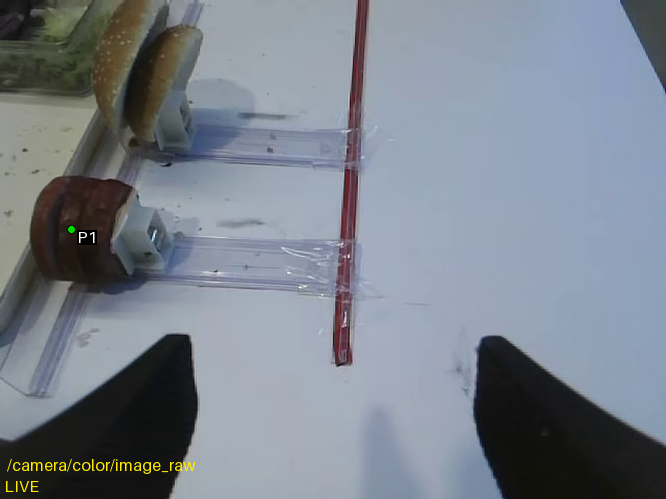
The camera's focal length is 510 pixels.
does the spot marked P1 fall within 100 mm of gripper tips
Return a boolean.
False
